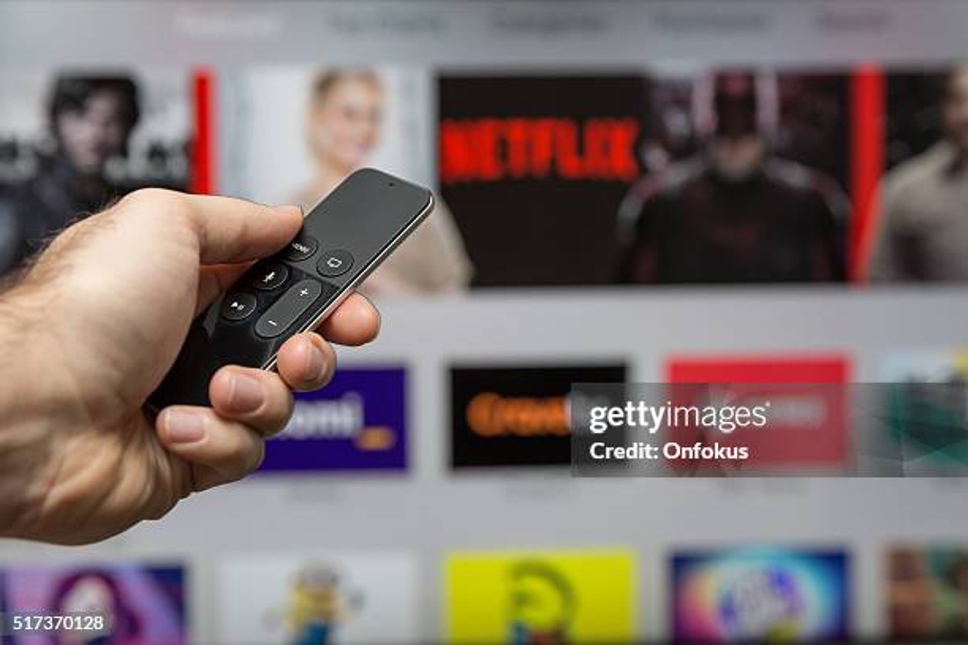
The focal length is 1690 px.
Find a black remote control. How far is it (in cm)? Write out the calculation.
Position in the image: (296, 282)
Endpoints: (154, 408), (410, 184)
Size in pixels = √((410 − 154)² + (408 − 184)²) = 340 px
Real size ≈ 11.0 cm
Depth = focal length × real size ÷ size in pixels = 1690 × 11.0 ÷ 340 = 54.7 cm
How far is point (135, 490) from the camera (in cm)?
52.9
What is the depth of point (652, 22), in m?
0.776
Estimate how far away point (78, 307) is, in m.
0.522
